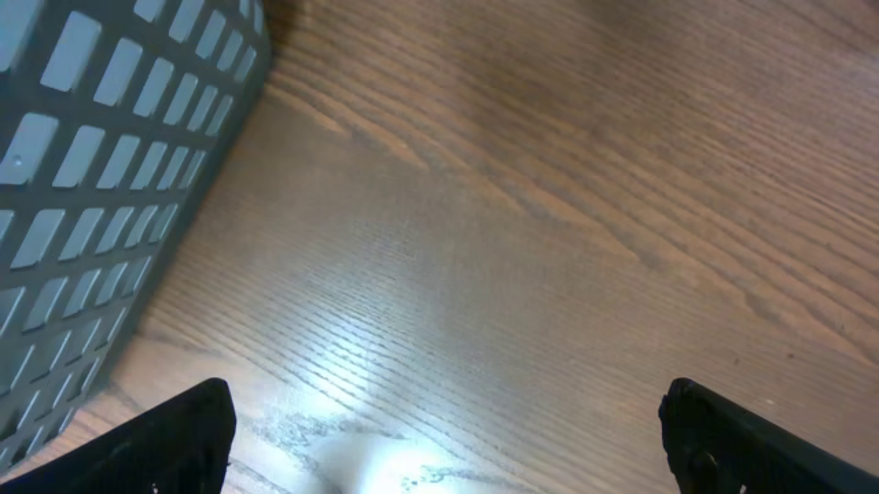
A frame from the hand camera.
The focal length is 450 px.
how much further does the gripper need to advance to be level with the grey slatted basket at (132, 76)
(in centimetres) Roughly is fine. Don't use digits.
Twelve centimetres.
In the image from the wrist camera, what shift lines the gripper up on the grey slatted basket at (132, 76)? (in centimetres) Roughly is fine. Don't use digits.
Left by twelve centimetres / up by six centimetres.
